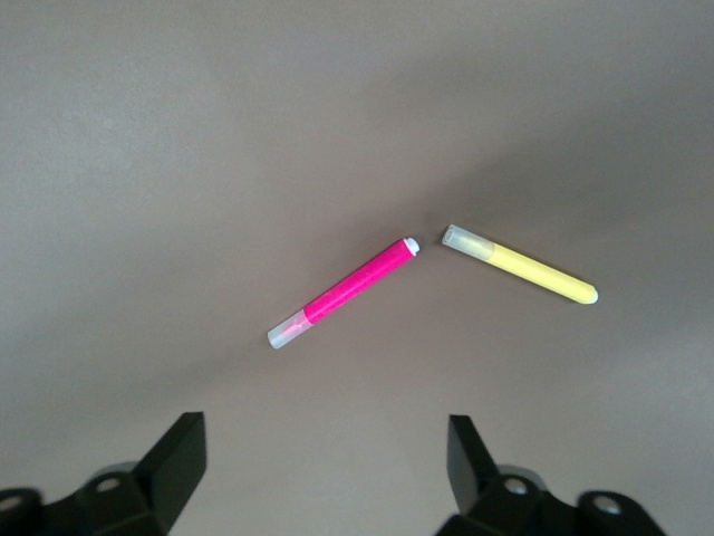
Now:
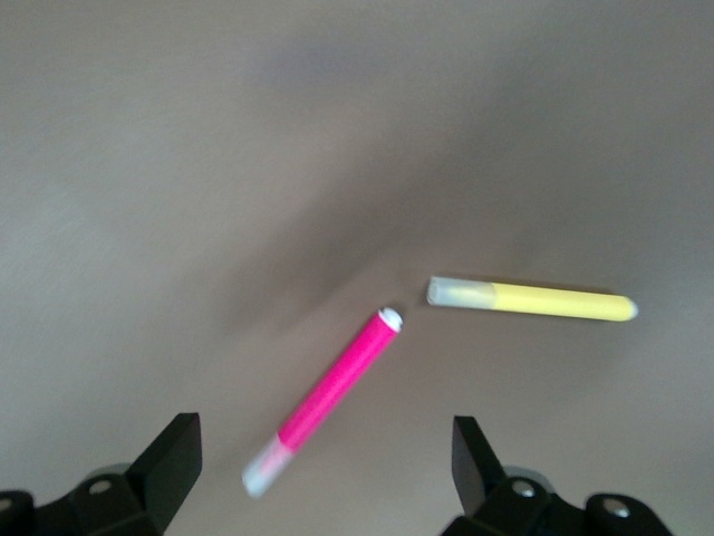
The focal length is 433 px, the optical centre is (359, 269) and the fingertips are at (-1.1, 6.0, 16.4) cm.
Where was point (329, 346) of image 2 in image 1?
[360, 254]
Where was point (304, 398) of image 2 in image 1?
[329, 288]
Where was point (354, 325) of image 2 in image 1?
[382, 244]
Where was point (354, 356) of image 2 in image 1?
[377, 265]
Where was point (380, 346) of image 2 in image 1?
[398, 264]
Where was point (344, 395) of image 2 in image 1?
[361, 293]
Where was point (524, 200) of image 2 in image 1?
[536, 186]
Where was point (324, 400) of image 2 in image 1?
[345, 291]
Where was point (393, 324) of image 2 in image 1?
[412, 249]
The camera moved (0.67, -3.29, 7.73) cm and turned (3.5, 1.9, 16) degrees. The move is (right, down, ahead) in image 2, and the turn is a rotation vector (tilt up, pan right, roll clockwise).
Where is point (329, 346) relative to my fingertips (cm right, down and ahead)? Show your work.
Match in image 1: (360, 254)
Lens distortion: small
With the camera's turn undone = (360, 254) rotated by (-3.5, -1.9, -16) degrees = (345, 282)
Disparity in y = 282 - 346 = -64 px
Pixels from centre = 282 - 269 = 13 px
Depth = (focal length * move down - pixels from centre * move ahead) / disparity = (433 * (-3.29) - 13 * 7.73) / (-64) = (-1424.57 - 100.49) / (-64) = -1525.06 / (-64) = 23.8 cm
Right of the camera = (x - centre x) * depth / focal length = (329 - 359) * 23.8 / 433 = -1.6 cm
Down from the camera = (y - centre y) * depth / focal length = (346 - 269) * 23.8 / 433 = 4.2 cm
From the fingertips = (right, down, depth) - fingertips = (-1.6, 4.2, 23.8) - (-1.1, 6.0, 16.4) = (-0.5, -1.8, 7.4) cm
Between the fingers? no
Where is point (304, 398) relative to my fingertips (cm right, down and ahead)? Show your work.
Match in image 1: (329, 288)
Lens distortion: small
With the camera's turn undone = (329, 288) rotated by (-3.5, -1.9, -16) degrees = (325, 324)
Disparity in y = 324 - 398 = -74 px
Pixels from centre = 324 - 269 = 55 px
Depth = (focal length * move down - pixels from centre * move ahead) / disparity = (433 * (-3.29) - 55 * 7.73) / (-74) = (-1424.57 - 425.15) / (-74) = -1849.72 / (-74) = 25.0 cm
Right of the camera = (x - centre x) * depth / focal length = (304 - 359) * 25.0 / 433 = -3.2 cm
Down from the camera = (y - centre y) * depth / focal length = (398 - 269) * 25.0 / 433 = 7.4 cm
From the fingertips = (right, down, depth) - fingertips = (-3.2, 7.4, 25.0) - (-1.1, 6.0, 16.4) = (-2.1, 1.4, 8.6) cm
Between the fingers? no
